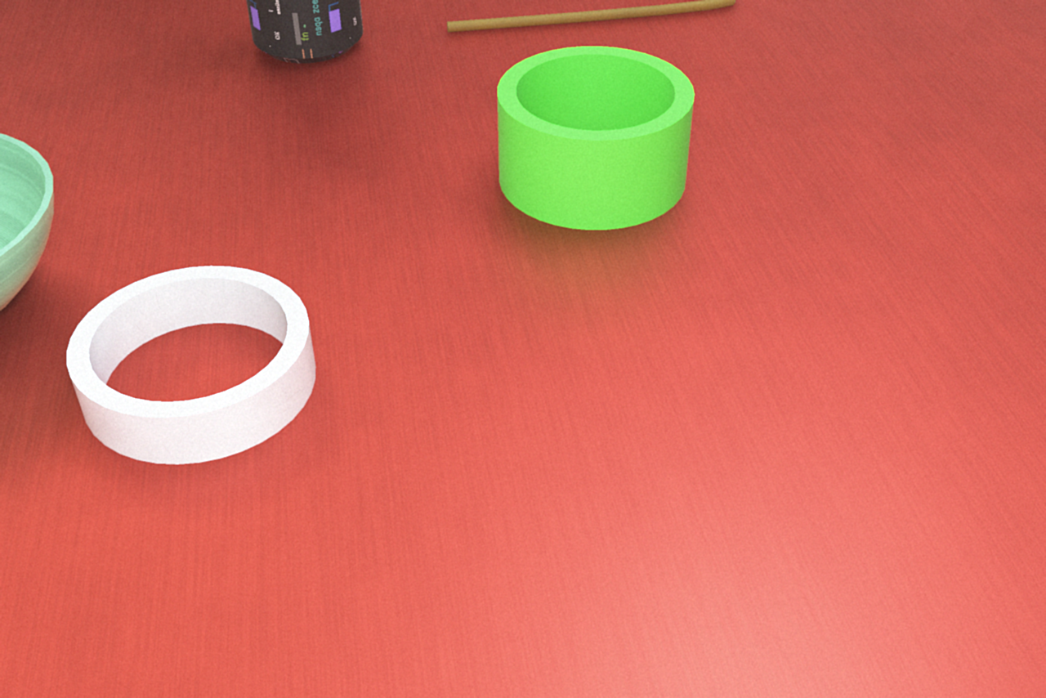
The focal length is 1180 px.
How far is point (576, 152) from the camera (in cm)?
53.0
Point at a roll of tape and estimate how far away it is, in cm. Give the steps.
Position in the image: (594, 161)
Opposite edges: (498, 138), (689, 138)
Apparent size = 689 - 498 = 191 px
Physical size ≈ 8.9 cm
Depth = focal length × physical size / apparent size = 1180 × 8.9 / 191 = 55.0 cm
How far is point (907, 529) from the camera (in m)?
0.414
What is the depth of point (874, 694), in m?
0.363
